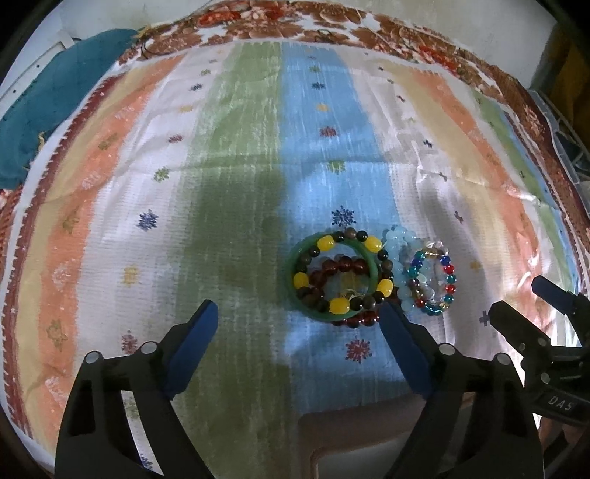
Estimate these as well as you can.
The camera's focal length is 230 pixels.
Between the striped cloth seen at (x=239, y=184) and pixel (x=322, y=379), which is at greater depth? The striped cloth seen at (x=239, y=184).
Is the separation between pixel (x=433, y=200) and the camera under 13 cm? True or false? False.
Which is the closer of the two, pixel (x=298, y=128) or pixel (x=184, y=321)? Pixel (x=184, y=321).
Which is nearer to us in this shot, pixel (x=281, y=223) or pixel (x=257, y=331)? Pixel (x=257, y=331).
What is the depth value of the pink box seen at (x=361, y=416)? About 13.8 cm.
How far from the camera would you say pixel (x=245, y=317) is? About 16.3 cm.
